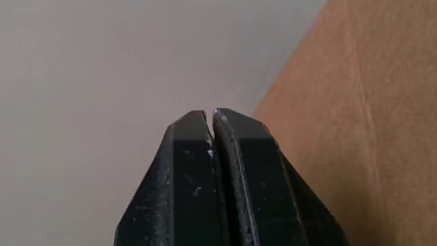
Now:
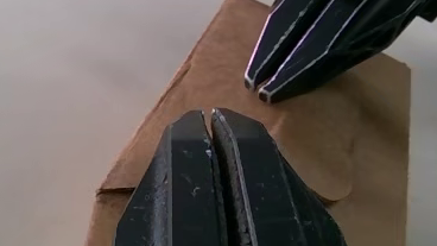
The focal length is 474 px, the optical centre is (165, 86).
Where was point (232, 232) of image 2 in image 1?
on the gripper
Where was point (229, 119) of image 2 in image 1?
on the gripper
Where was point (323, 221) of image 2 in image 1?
on the gripper
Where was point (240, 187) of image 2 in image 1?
on the gripper
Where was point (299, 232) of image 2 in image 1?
on the gripper
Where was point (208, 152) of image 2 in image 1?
on the gripper
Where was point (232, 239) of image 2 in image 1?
on the gripper
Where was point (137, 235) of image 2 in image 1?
on the gripper
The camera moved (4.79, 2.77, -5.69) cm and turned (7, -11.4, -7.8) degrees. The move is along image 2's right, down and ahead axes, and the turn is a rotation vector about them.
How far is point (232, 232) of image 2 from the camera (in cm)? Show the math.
In image 1: it moves with the camera, so can't triangulate
Depth ≈ 6.3 cm
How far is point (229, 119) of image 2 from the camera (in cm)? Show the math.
In image 1: it moves with the camera, so can't triangulate
Depth ≈ 8.5 cm
